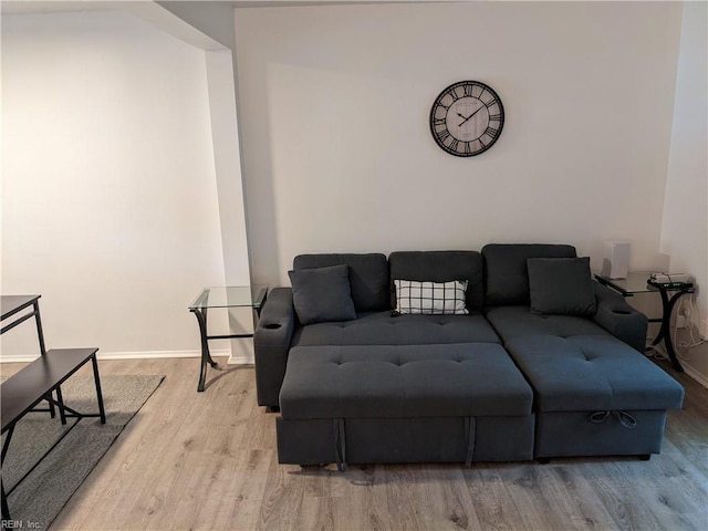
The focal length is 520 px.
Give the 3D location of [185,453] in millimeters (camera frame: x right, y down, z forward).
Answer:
(-896, 996, 2744)

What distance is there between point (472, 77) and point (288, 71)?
1.25 meters

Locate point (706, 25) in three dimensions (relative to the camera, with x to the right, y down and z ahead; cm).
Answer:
(218, -148, 319)

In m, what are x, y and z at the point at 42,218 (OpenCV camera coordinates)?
(-2.22, -0.34, 3.68)

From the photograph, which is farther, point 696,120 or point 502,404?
point 696,120

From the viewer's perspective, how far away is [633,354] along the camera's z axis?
273cm

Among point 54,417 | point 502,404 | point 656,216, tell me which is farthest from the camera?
point 656,216

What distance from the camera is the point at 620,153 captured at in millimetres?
3611

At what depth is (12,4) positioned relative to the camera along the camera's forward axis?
3.21 metres

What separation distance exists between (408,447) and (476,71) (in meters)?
2.47

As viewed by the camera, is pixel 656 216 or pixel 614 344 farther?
pixel 656 216

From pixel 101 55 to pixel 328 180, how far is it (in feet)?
5.65

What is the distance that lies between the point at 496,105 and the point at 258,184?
1.73 metres

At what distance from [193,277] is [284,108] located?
1.39 m

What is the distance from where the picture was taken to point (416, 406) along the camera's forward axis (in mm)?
2439

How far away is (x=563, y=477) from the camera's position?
8.11 ft

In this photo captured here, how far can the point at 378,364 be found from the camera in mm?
2660

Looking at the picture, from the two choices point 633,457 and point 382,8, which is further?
point 382,8

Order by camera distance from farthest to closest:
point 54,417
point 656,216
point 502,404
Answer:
point 656,216
point 54,417
point 502,404

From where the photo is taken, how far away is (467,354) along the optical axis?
2770 millimetres

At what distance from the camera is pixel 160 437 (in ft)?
9.48

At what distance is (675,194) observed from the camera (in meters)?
3.56

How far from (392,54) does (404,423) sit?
7.85 ft
